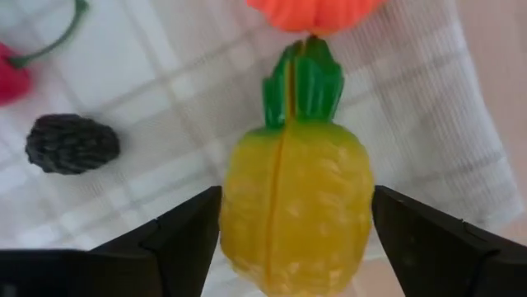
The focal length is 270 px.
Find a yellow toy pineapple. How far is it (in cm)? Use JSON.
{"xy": [294, 205], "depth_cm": 7.2}
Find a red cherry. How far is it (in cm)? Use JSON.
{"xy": [12, 70], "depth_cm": 9.3}
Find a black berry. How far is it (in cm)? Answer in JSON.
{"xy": [72, 142], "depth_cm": 9.0}
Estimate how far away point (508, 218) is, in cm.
10.0
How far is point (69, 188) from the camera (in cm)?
11.0
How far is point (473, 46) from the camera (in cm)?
9.6
